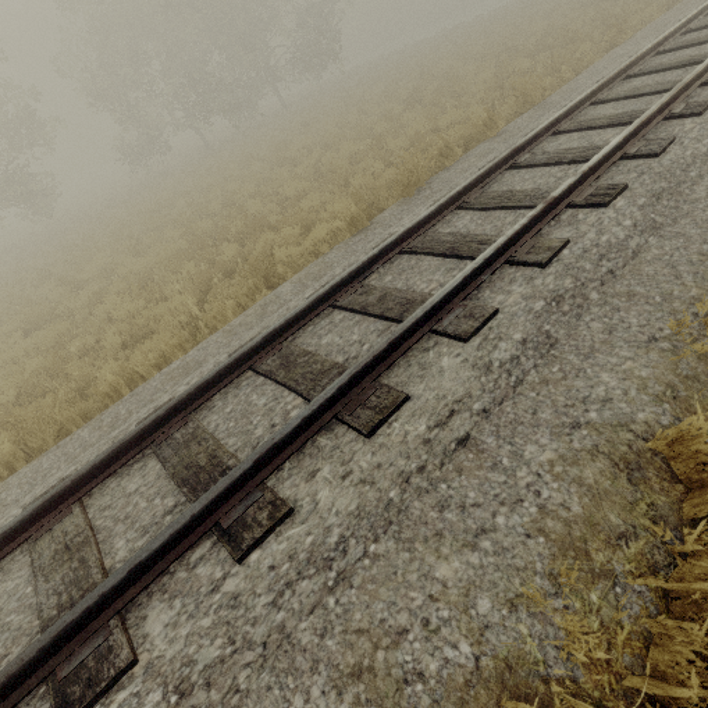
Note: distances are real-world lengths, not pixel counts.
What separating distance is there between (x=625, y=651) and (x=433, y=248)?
430cm

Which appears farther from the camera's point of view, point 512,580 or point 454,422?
point 454,422

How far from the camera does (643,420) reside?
2845 millimetres

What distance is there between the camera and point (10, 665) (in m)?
2.58

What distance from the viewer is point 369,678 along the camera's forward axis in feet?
7.20

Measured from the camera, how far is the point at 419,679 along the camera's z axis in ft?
6.97

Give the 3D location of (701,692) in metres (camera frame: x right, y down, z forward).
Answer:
(1.47, 1.43, 1.82)

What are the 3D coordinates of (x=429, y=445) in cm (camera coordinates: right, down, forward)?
(54, 66, 316)

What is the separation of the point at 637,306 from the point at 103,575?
15.1ft

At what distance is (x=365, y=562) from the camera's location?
2711mm

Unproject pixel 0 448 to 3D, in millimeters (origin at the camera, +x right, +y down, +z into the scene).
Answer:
(-4833, 1304, 6050)

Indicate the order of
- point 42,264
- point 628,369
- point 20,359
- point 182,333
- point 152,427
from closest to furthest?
point 628,369 → point 152,427 → point 182,333 → point 20,359 → point 42,264

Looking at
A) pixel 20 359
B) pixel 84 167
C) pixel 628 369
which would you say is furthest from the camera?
pixel 84 167

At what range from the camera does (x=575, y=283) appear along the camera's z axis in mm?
4033

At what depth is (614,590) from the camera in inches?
89.5

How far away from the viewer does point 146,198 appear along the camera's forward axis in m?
23.4

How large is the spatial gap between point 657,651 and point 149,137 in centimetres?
3456

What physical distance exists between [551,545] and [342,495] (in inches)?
51.8

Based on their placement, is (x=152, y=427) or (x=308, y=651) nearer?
(x=308, y=651)

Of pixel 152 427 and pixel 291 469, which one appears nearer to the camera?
pixel 291 469

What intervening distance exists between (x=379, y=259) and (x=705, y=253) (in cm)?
325

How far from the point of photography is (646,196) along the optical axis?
473 cm
